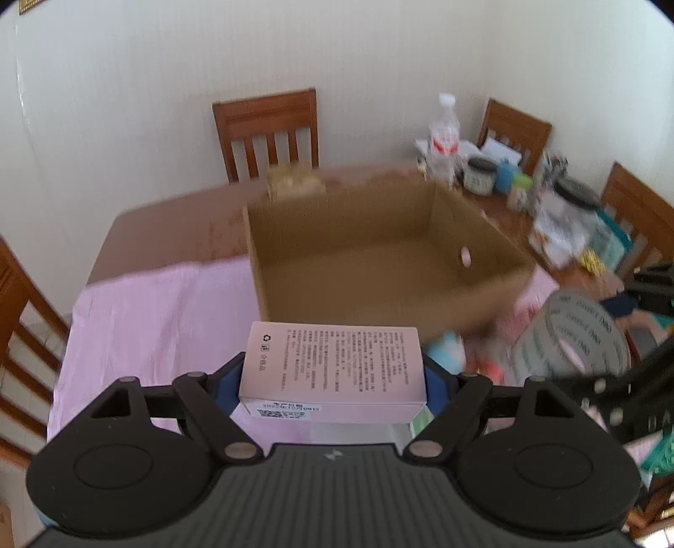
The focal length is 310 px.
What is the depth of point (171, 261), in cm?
46.5
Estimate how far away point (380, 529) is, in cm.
3.8
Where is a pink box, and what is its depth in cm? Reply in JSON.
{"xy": [305, 372], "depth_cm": 12.1}
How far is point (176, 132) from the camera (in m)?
0.948
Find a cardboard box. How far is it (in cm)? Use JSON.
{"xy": [373, 253], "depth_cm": 46.6}
